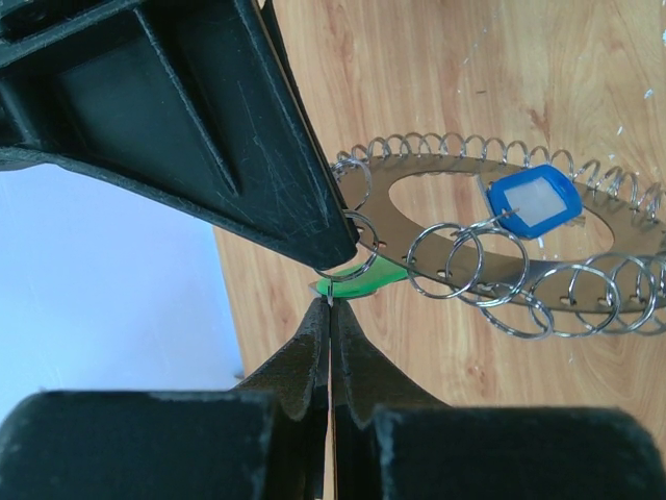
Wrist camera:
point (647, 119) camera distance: 23.1 centimeters
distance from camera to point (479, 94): 29.9 centimeters
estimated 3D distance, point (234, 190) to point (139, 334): 58.7 centimeters
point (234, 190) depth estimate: 11.9 centimeters
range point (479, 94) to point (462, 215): 8.4 centimeters
